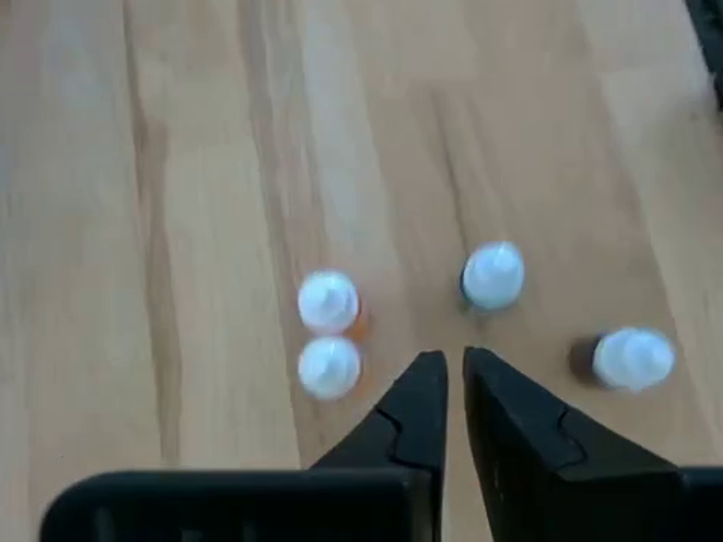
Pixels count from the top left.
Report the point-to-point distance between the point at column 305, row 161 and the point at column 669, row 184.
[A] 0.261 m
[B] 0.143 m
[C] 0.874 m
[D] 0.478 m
B
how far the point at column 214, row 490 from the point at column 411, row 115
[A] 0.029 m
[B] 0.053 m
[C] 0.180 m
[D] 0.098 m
C
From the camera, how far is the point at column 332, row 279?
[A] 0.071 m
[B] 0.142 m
B
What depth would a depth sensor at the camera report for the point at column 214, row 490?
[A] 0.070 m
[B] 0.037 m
B
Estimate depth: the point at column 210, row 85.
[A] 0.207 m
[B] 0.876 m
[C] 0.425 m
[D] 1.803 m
A
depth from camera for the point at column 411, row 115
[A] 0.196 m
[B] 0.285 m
A
